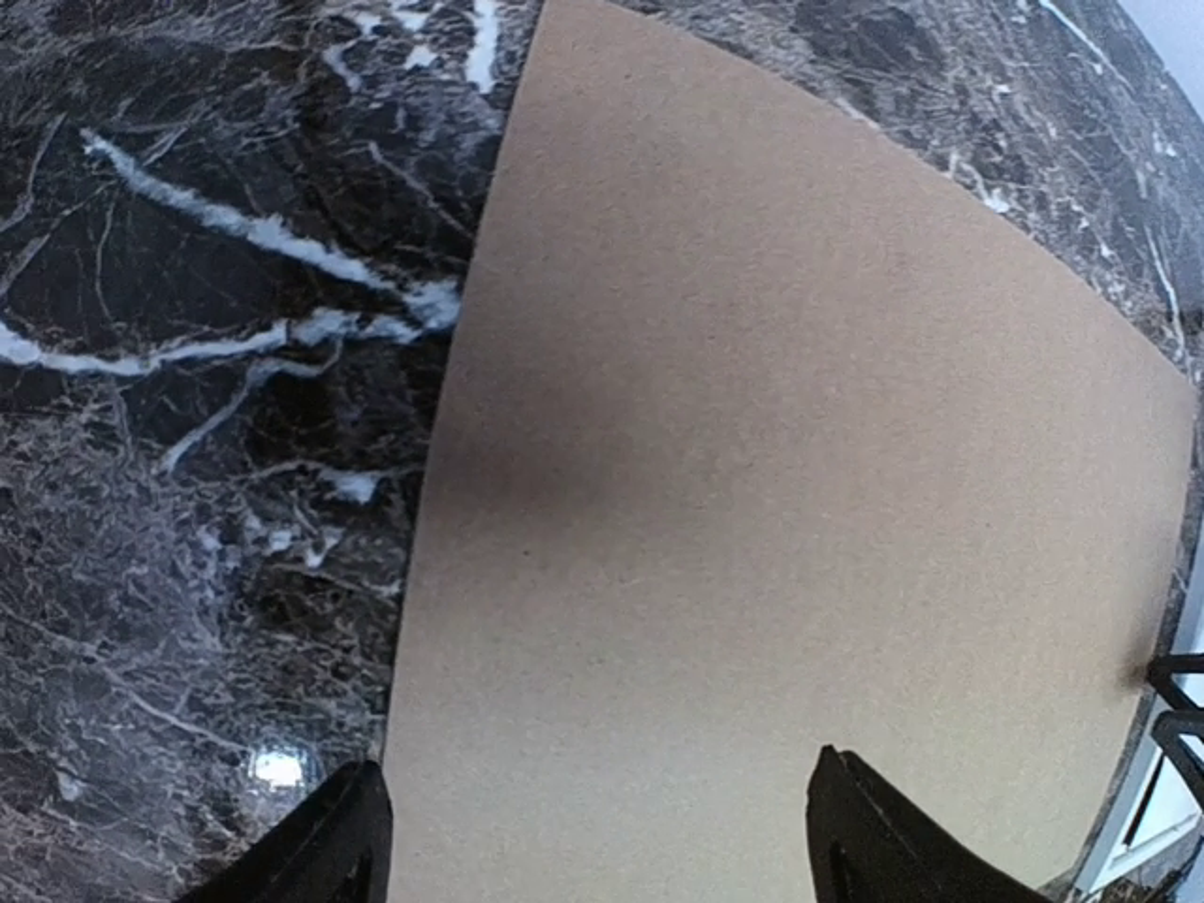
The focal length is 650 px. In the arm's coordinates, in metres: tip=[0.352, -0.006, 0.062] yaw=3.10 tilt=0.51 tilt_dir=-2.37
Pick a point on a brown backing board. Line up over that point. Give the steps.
Brown backing board: at (804, 465)
Where the gripper would land: (520, 686)
Error right in the image ≈ 0.074 m
Error up in the image ≈ 0.046 m
Image right, in the arm's axes = (cos(yaw), sin(yaw)) = (cos(3.10), sin(3.10)) = (-0.999, 0.042)
Image up, in the arm's axes = (-sin(yaw), cos(yaw)) = (-0.042, -0.999)
Move = error right × image right + error up × image up = 0.074 × (-0.999, 0.042) + 0.046 × (-0.042, -0.999) = (-0.076, -0.043) m
Goal = tip + move = (0.352, -0.006) + (-0.076, -0.043) = (0.276, -0.049) m
Distance to move = √((-0.076)² + (-0.043)²) = 0.087 m
Already lined up (within 0.02 m)? 0.087 ≥ 0.02, so no
